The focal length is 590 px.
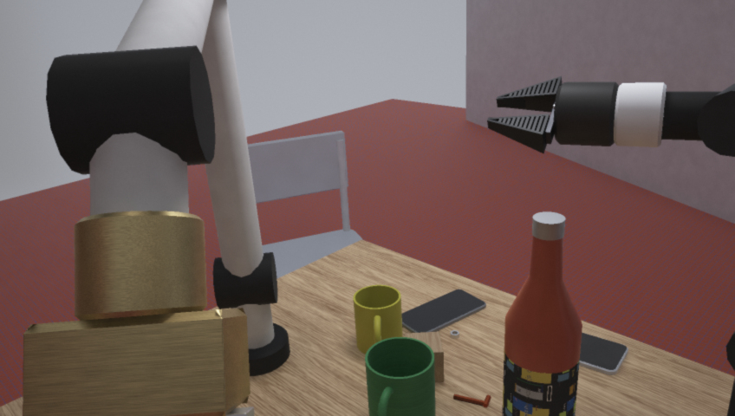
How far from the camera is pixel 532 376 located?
23.22 inches

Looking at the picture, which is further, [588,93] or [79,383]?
[588,93]

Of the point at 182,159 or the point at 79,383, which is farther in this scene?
the point at 182,159

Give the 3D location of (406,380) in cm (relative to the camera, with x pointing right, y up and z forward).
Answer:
(4.6, -19.9, 68.2)

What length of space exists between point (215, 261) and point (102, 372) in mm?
509

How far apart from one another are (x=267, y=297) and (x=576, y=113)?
18.42 inches

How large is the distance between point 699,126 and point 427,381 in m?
0.40

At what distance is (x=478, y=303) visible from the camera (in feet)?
3.22

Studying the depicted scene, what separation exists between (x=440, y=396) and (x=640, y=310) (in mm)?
1997

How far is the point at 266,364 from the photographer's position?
844 millimetres

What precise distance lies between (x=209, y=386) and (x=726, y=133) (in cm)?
52.2

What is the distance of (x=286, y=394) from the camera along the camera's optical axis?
0.81 meters

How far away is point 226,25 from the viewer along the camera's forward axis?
691 mm

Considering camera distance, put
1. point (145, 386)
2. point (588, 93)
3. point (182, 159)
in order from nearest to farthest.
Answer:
point (145, 386), point (182, 159), point (588, 93)

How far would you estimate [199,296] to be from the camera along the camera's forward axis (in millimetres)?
347

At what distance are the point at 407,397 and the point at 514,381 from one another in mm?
140

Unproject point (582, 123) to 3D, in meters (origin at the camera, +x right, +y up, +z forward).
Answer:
(0.226, 0.089, 0.619)

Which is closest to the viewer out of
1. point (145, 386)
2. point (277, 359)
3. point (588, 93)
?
point (145, 386)

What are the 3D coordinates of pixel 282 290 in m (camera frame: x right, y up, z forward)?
(-0.156, -0.152, 1.081)

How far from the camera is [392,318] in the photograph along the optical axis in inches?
33.84

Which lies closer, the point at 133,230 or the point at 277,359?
the point at 133,230

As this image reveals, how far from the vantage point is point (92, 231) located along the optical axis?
1.072 ft

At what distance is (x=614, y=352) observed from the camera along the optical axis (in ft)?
2.75
